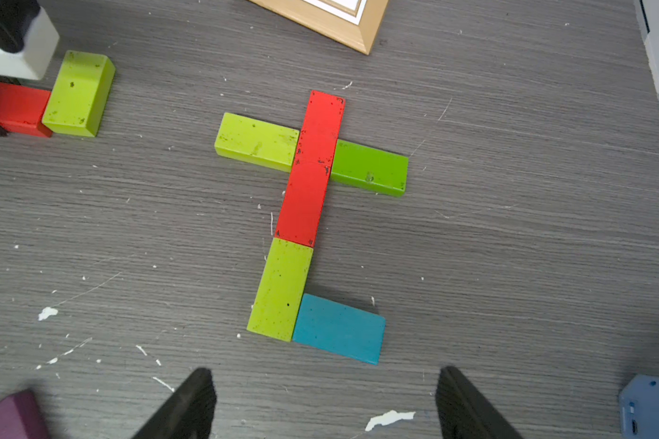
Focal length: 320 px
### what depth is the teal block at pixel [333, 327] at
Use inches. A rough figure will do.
8 inches, roughly.

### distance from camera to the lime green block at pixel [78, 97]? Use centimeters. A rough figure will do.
Depth: 23 centimeters.

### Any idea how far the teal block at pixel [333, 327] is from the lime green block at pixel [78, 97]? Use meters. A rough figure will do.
I get 0.24 meters.

